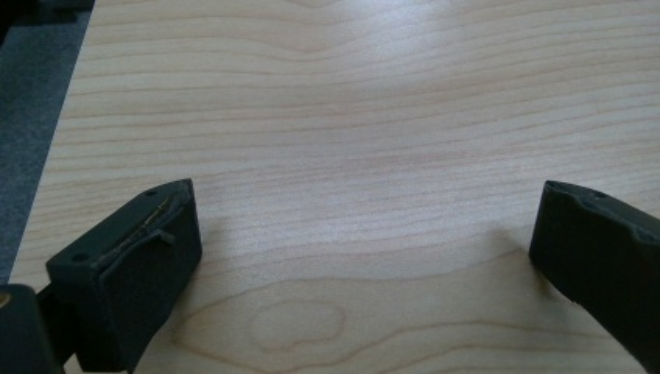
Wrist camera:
1. How far does the spot at (41, 22) lie from the point of view of this shot?
about 38.6 inches
2. Determine whether the spot at (396, 352) or the spot at (564, 165) is closer to the camera.
the spot at (396, 352)
3. At what distance from the camera does the spot at (484, 284) appear?
about 3.6 inches
4. Is the spot at (648, 158) less than 8 inches from the camera?
yes
5. Give me the depth of the spot at (481, 198).
about 4.0 inches
6. How far apart, point to point, are the spot at (481, 198) and the spot at (564, 165)?
about 1.2 inches
7. What's the distance to the spot at (562, 19) from the camera position?
about 5.2 inches
